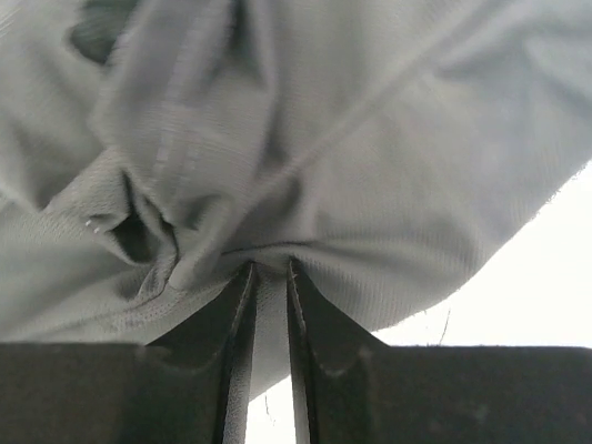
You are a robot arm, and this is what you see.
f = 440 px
the spot at (x=178, y=77) camera range ... 0.121 meters.
the spot at (x=494, y=114) camera depth ... 0.149 meters.
depth at the spot at (x=359, y=299) ... 0.162 meters.
distance from camera to the spot at (x=535, y=209) ... 0.163 meters.
the spot at (x=479, y=178) z distance from camera ... 0.154 meters.
range the spot at (x=535, y=209) to the spot at (x=540, y=319) ... 0.047 meters.
the spot at (x=540, y=319) depth from viewpoint ... 0.179 meters.
